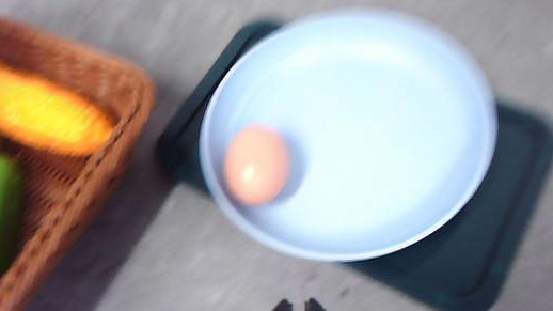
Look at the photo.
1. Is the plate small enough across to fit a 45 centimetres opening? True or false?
True
